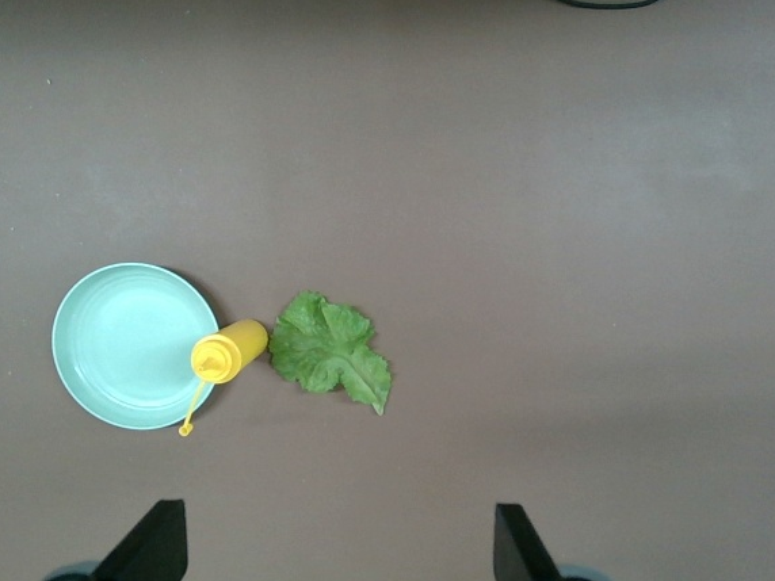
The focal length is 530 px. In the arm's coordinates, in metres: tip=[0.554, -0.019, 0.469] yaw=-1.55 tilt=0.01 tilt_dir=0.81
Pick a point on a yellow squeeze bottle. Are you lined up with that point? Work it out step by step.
Yellow squeeze bottle: at (221, 355)
Spot straight below the gripper: (371, 333)
Offset right in the image ≈ -0.136 m
Offset up in the image ≈ 0.000 m
Image right, in the arm's axes = (cos(yaw), sin(yaw)) = (cos(-1.55), sin(-1.55)) = (0.021, -1.000)
Image up, in the arm's axes = (-sin(yaw), cos(yaw)) = (1.000, 0.021)
Move = offset right × image right + offset up × image up = -0.136 × (0.021, -1.000) + 0.000 × (1.000, 0.021) = (-0.003, 0.136) m
Target = tip + move = (0.554, -0.019) + (-0.003, 0.136) = (0.551, 0.117) m
Distance to move = √((-0.003)² + 0.136²) = 0.136 m
Lined up (within 0.02 m)? 0.136 ≥ 0.02, so no
